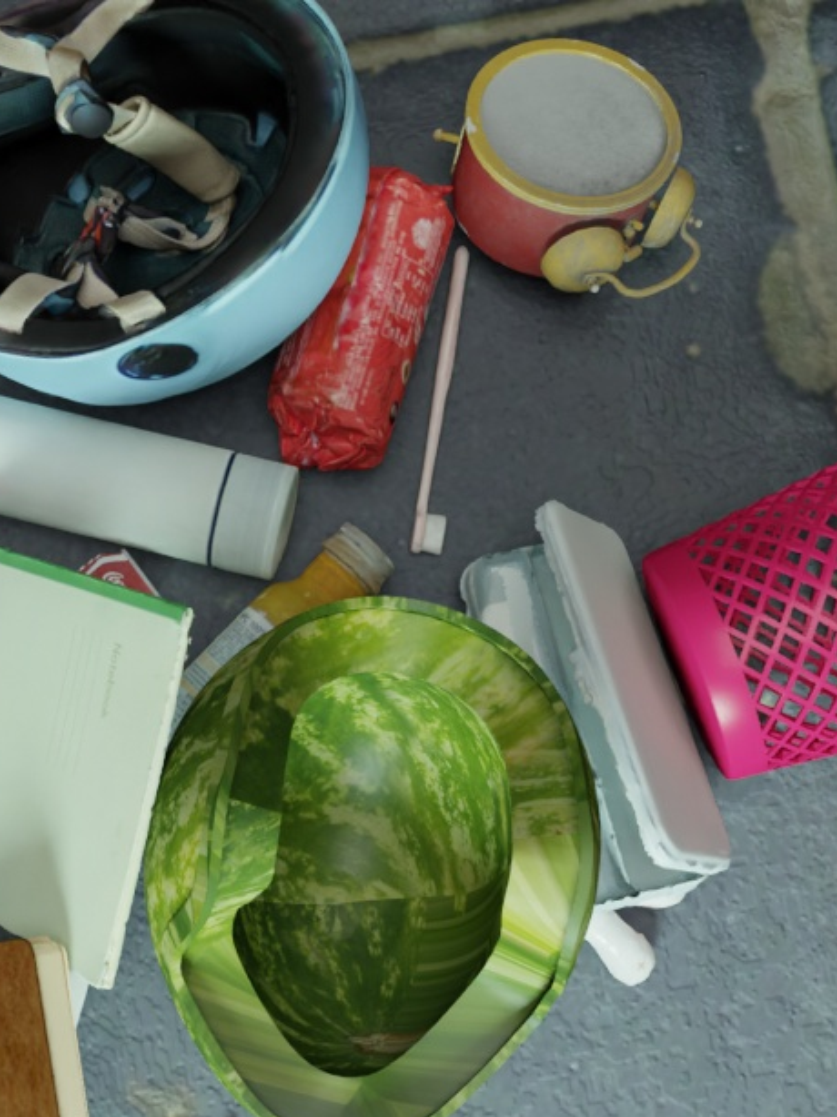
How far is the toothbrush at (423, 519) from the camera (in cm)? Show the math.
Opposite edges: (456, 249), (425, 554)
Real size across the view ≈ 17.6 cm
Size in the image = sqrt((456 - 425)^2 + (554 - 249)^2) = 307 px
Focal length ≈ 1670 px
Distance from the camera = focal length * real size / size in the image = 1670 * 17.6 / 307 = 95.7 cm
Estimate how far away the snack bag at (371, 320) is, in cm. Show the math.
Opposite edges: (405, 171), (313, 470)
Real size across the view ≈ 17.4 cm
Size in the image = sqrt((405 - 313)^2 + (470 - 171)^2) = 313 px
Distance from the camera = focal length * real size / size in the image = 1670 * 17.4 / 313 = 92.8 cm
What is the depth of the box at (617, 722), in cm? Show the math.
Opposite edges: (536, 511), (700, 881)
Real size across the view ≈ 21.1 cm
Size in the image = sqrt((700 - 536)^2 + (881 - 511)^2) = 405 px
Distance from the camera = focal length * real size / size in the image = 1670 * 21.1 / 405 = 87.0 cm
